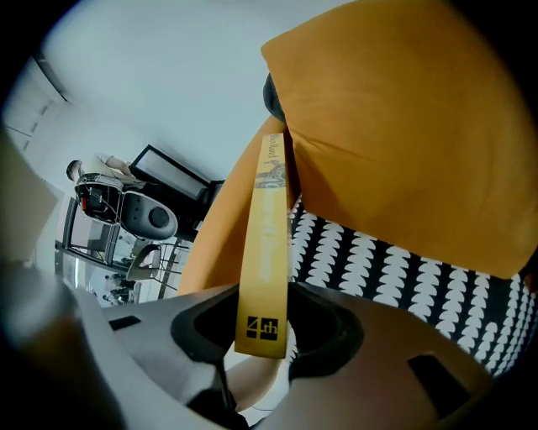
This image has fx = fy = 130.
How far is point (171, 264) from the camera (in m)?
1.59
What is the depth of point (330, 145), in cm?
16.2
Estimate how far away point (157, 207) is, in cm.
73.8
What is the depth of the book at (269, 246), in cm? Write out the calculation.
Real size ~ 3.5 cm
Opposite edges: (244, 245), (290, 248)
Size in pixels = sqrt((290 - 244)**2 + (248 - 245)**2) = 46 px
Distance from the camera = focal length * real size / size in pixels = 130 * 3.5 / 46 = 9.9 cm
